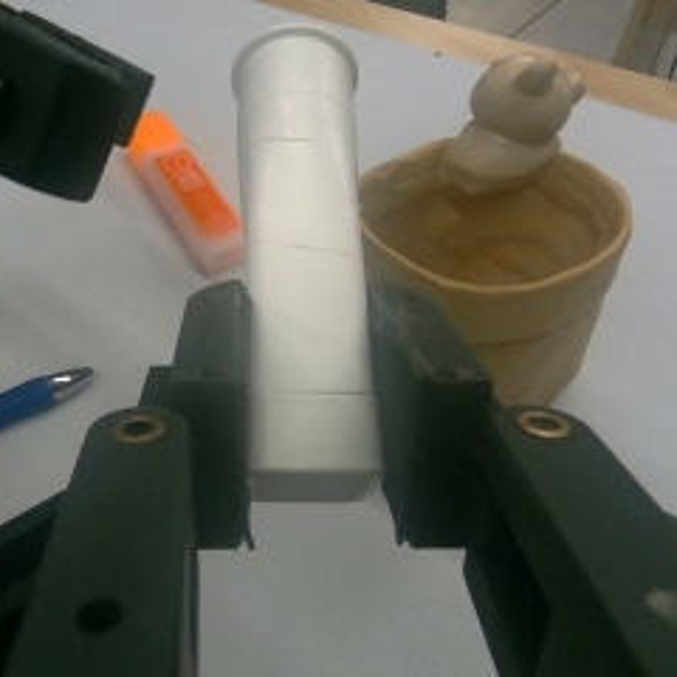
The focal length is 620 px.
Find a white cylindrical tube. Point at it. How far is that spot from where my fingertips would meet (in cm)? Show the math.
Where the fingertips would meet: at (310, 374), depth ≈ 11.2 cm
White cylindrical tube: at (314, 416), depth ≈ 8.0 cm
Ahead = object depth - fingertip depth = 8.0 - 11.2 = -3.2 cm
Right of the fingertips ≈ -0.2 cm
Down from the fingertips ≈ 0.4 cm
Distance = √(ahead² + right² + down²) = √((-3.2)² + (-0.2)² + 0.4²) = 3.2 cm
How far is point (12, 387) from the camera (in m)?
0.212
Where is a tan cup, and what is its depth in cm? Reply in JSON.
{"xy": [509, 255], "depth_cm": 20.9}
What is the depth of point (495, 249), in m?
0.210
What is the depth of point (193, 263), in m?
0.269
